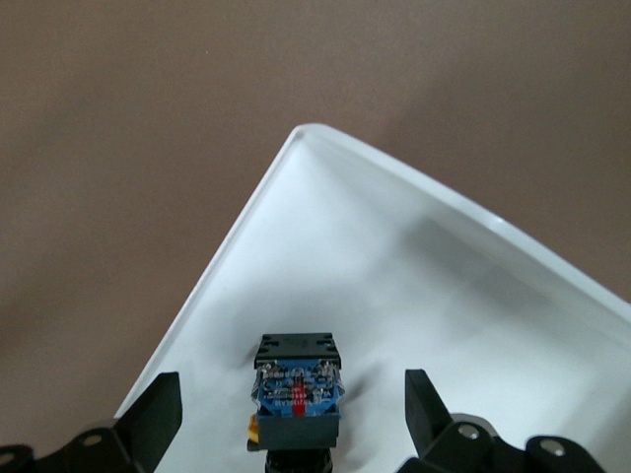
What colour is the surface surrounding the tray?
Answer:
Brown
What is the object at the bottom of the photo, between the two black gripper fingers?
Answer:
It is a small black and blue electrical component with a partly see-through casing.
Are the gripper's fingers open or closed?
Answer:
The gripper's fingers are open, with a wide gap between them.
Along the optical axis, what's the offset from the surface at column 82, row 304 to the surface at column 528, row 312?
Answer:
Just about -132mm.
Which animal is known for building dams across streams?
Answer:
The beaver
